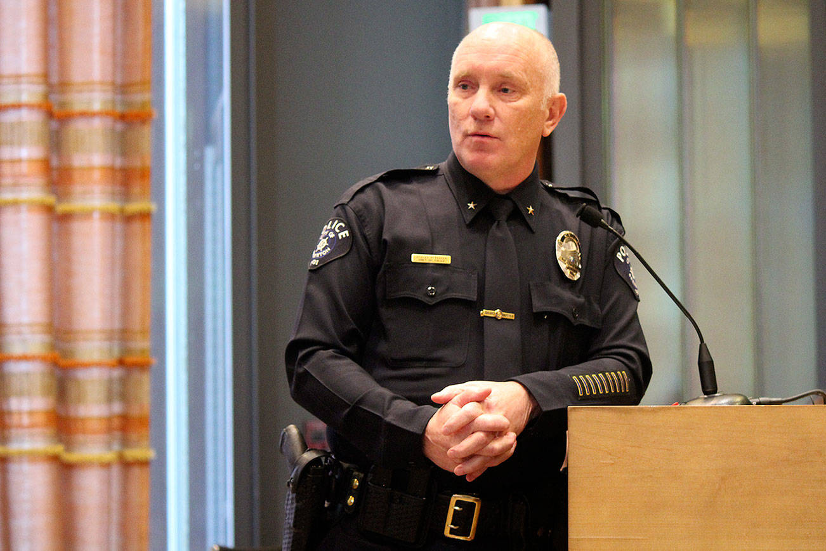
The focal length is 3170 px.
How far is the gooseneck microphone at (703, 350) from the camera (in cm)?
483.4
